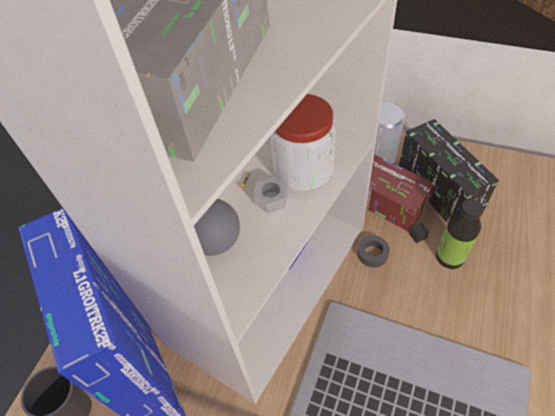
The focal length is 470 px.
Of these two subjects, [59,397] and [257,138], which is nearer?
[257,138]

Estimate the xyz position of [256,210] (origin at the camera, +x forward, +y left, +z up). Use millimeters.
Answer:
(596, 26, -3)

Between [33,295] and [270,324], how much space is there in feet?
4.393

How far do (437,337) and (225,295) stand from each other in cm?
36.2

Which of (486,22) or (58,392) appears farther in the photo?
(486,22)

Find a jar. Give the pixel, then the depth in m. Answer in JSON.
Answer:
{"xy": [305, 145], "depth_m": 0.540}

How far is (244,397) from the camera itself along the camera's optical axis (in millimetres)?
687

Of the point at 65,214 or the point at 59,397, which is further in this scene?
the point at 59,397

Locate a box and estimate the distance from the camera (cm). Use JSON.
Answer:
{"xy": [446, 168], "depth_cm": 78.1}

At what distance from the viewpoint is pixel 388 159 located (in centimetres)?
89.1

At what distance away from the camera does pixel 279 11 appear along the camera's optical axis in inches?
17.86

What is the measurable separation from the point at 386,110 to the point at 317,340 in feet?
1.376

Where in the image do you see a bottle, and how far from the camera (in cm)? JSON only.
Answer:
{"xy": [460, 235], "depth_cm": 70.6}

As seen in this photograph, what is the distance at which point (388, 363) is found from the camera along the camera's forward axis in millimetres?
689

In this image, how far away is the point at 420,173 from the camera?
0.853 metres

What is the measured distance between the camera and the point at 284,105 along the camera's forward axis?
0.375 meters

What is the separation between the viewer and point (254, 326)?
74.2 cm

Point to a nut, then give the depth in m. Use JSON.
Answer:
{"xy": [270, 187], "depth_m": 0.603}

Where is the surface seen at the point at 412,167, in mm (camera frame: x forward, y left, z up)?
(869, -250, 75)

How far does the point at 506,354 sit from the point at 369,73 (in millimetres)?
464

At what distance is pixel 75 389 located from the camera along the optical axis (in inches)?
24.76
